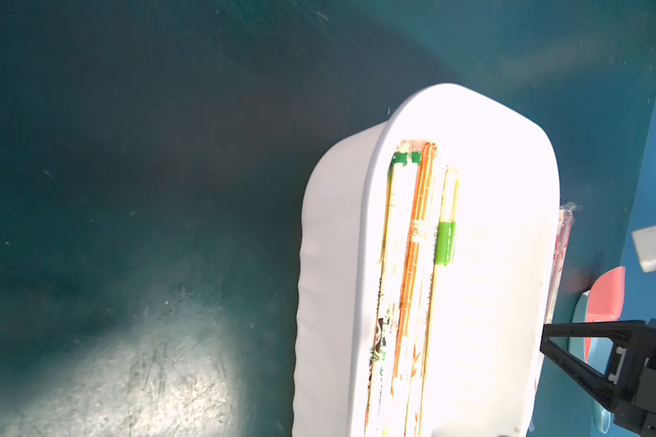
(1) distance gripper fingertips→the shallow white plastic tray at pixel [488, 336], in centimetres?
Solution: 17.3
